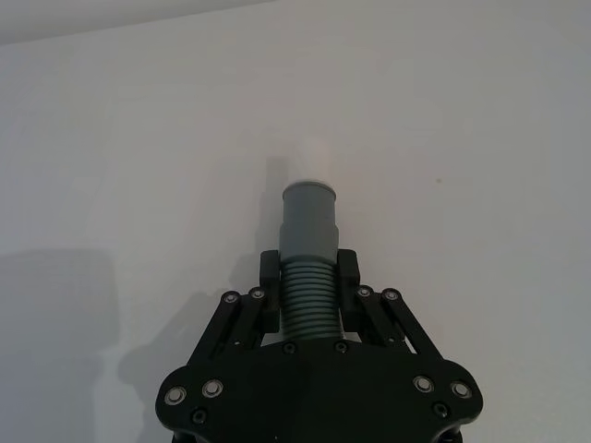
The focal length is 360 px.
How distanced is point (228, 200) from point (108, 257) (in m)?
0.072

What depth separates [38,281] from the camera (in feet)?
0.628

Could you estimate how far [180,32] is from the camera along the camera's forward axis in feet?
0.956

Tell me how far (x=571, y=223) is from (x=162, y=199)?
9.02 inches

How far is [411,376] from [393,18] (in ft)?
0.896

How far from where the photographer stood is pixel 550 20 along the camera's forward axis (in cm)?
28.1

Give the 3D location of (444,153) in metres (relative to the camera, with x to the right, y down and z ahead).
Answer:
(0.091, -0.042, 0.221)

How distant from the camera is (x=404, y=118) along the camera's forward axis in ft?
0.774

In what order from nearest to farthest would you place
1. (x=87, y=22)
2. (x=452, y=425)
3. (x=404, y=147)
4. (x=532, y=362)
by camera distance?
(x=452, y=425)
(x=532, y=362)
(x=404, y=147)
(x=87, y=22)

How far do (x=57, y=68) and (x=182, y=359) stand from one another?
9.84 inches

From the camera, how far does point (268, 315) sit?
144 millimetres

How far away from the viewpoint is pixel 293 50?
27.3 centimetres

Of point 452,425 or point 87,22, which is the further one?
point 87,22

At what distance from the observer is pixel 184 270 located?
19.2cm

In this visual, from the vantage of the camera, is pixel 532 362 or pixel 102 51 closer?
pixel 532 362

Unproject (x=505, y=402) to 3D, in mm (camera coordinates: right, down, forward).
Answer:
(90, 77, 154)

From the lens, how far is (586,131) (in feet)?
0.737

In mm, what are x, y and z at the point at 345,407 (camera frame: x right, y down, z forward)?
(13, 48, 94)

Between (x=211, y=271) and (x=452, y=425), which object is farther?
(x=211, y=271)

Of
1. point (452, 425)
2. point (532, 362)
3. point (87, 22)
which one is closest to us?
point (452, 425)

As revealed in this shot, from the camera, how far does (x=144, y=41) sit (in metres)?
0.290

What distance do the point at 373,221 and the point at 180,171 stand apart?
0.120m

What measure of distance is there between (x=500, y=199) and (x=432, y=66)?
0.113 metres
